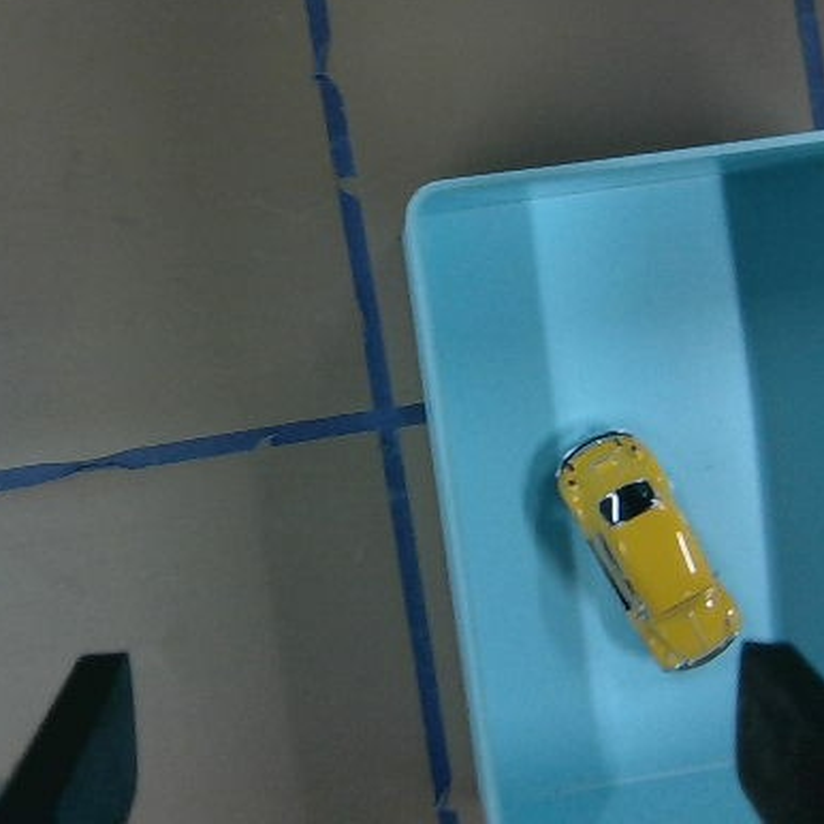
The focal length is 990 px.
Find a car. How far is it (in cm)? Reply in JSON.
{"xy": [613, 481], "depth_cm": 45.8}
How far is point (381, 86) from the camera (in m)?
0.469
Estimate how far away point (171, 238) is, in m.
0.470
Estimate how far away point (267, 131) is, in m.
0.468
